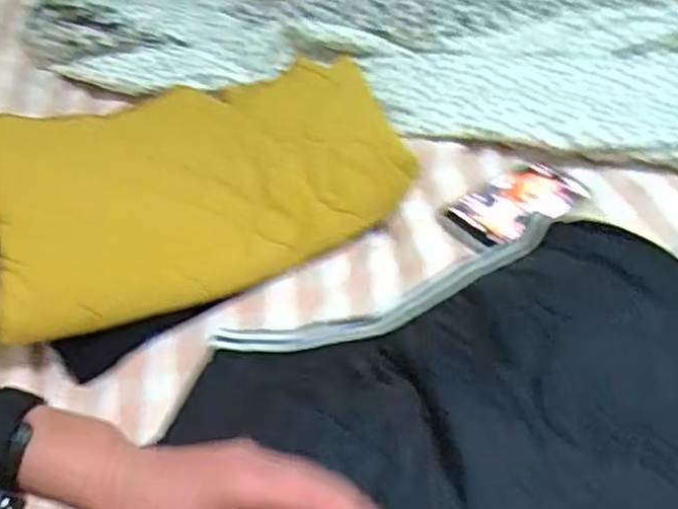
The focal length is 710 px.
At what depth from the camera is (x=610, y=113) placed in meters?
0.80

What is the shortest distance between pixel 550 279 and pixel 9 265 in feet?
1.49

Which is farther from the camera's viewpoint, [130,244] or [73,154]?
[73,154]

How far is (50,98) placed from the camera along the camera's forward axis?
868 millimetres

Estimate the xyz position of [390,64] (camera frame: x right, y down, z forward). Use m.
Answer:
(0.065, -0.240, 0.900)

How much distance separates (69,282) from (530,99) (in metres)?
0.54

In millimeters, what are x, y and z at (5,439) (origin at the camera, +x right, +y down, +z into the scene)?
(-173, 96, 362)

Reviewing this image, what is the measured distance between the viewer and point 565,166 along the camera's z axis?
81.1 centimetres

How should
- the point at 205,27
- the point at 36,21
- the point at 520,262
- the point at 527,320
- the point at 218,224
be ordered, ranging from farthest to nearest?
the point at 205,27
the point at 36,21
the point at 218,224
the point at 520,262
the point at 527,320

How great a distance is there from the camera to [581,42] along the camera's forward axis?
3.153 ft

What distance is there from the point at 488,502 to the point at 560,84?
571 mm

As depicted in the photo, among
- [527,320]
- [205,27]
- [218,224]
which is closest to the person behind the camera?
[527,320]

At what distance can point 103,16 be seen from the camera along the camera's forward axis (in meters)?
0.94

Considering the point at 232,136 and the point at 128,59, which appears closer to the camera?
the point at 232,136

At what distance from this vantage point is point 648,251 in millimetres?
526

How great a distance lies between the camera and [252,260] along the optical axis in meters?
0.69

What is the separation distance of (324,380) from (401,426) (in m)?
0.10

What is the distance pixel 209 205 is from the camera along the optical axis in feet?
2.31

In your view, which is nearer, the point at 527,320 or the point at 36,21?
the point at 527,320

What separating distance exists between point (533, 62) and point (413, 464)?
60.2 cm

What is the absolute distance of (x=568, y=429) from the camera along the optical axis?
0.44 metres

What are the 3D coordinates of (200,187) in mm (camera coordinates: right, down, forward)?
(-141, -68, 715)

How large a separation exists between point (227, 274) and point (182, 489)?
1.047ft
